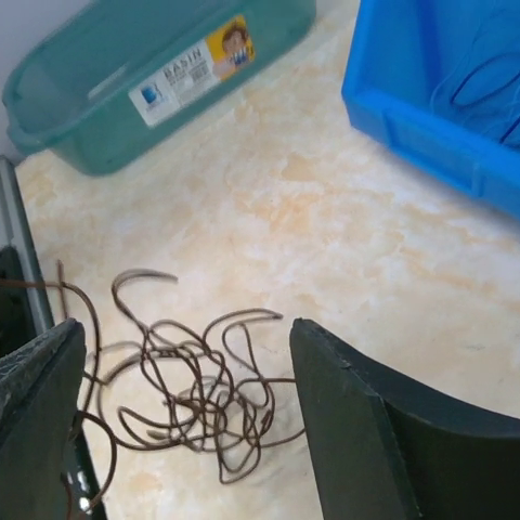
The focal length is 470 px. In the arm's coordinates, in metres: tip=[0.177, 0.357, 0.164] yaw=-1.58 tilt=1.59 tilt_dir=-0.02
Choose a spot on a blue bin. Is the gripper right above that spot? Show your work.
Blue bin: at (504, 89)
Where the gripper would land: (308, 466)
Error right in the image ~ 0.181 m
Error up in the image ~ 0.220 m
Image right, in the arm's axes = (cos(yaw), sin(yaw)) = (cos(-1.58), sin(-1.58)) = (-0.009, -1.000)
Image up, in the arm's axes = (-sin(yaw), cos(yaw)) = (1.000, -0.009)
Move = error right * image right + error up * image up = 0.181 * (-0.009, -1.000) + 0.220 * (1.000, -0.009) = (0.218, -0.183) m
Target = tip + move = (0.177, 0.357) + (0.218, -0.183) = (0.395, 0.174) m
Distance to move = sqrt(0.218**2 + (-0.183)**2) = 0.285 m
Lined up (within 0.02 m)? 0.285 >= 0.02, so no
